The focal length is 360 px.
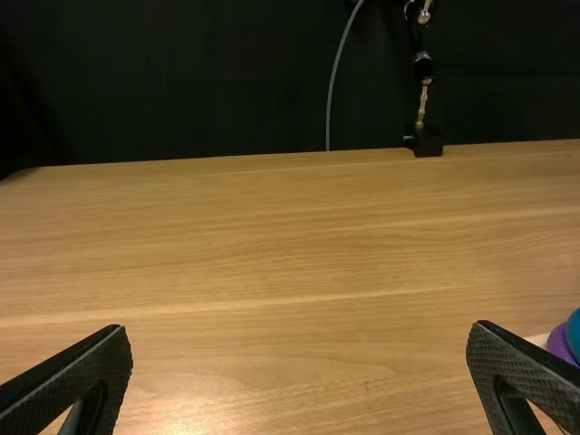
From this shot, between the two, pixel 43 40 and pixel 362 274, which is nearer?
pixel 362 274

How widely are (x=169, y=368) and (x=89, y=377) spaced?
21.3 cm

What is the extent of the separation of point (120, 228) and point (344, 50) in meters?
0.469

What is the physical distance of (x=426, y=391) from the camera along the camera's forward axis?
0.235 metres

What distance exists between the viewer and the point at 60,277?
34.3 cm

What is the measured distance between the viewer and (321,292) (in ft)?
1.048

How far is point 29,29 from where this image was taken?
0.567 meters

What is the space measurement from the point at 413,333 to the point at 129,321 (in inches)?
9.16

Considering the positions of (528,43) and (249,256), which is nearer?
(249,256)

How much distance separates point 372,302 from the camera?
1.006 feet

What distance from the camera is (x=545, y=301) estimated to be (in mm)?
302

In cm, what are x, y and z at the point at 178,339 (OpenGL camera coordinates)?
(-9.0, -9.7, -27.8)

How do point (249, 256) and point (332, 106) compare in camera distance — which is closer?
point (249, 256)

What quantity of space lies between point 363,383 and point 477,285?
153 millimetres

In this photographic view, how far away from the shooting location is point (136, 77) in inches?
24.20

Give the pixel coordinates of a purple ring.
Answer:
(560, 343)

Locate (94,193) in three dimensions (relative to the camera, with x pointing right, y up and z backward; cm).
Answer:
(-28.1, 3.1, -49.8)

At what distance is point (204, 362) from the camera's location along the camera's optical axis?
25.8 cm
